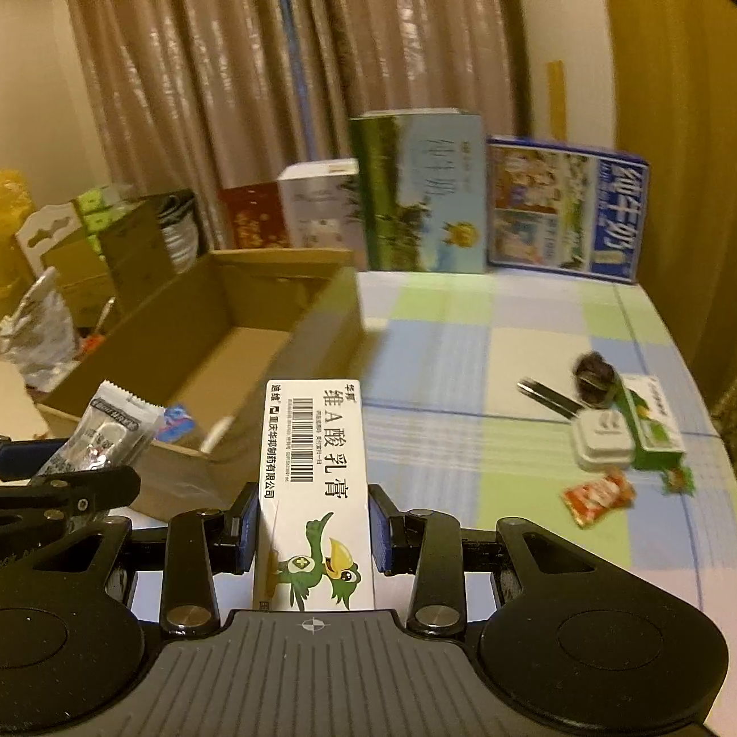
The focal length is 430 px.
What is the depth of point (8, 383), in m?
1.193
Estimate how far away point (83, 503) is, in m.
0.142
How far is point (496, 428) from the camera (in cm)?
41.2
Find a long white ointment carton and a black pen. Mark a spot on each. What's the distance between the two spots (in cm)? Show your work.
Long white ointment carton: at (317, 454), depth ≈ 14.0 cm
Black pen: at (549, 397), depth ≈ 41.7 cm
Difference across the image ≈ 26.0 cm
Depth difference = 41.7 − 14.0 = 27.7 cm
Total distance = √(difference across the image² + depth difference²) = √(26.0² + 27.7²) = 38.0 cm
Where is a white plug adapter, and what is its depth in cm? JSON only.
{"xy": [603, 448], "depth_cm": 33.3}
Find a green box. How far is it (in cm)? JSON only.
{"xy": [651, 423], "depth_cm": 33.1}
